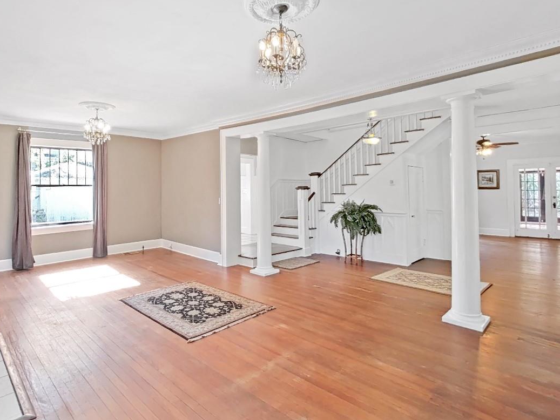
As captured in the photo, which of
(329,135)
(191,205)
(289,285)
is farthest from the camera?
(329,135)

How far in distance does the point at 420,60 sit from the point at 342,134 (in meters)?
5.05

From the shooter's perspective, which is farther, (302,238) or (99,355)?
(302,238)

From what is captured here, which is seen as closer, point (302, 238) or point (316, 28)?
point (316, 28)

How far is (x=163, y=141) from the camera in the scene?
25.0ft

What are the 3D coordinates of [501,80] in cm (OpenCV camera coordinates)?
(199, -119, 317)

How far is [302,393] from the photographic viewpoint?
8.23 feet

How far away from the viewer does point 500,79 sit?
10.4ft

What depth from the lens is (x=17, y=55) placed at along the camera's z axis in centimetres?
281

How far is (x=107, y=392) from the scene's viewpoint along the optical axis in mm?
2459

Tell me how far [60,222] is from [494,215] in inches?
427

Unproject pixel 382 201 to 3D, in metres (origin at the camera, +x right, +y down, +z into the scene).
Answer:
(1.90, -0.19, 6.62)

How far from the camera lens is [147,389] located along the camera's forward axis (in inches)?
98.3

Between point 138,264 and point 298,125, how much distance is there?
387 cm

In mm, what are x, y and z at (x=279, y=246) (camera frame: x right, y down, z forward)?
(-43, 770, 7617)

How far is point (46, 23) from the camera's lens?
224 cm

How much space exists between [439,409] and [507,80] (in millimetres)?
2748

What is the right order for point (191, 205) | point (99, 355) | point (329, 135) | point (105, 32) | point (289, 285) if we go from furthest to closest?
point (329, 135)
point (191, 205)
point (289, 285)
point (99, 355)
point (105, 32)

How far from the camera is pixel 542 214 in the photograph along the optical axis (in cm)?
960

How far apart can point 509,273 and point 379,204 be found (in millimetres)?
2234

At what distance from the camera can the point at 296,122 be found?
4.93m

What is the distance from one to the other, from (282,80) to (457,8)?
4.19ft

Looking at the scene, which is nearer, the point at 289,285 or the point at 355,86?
the point at 355,86
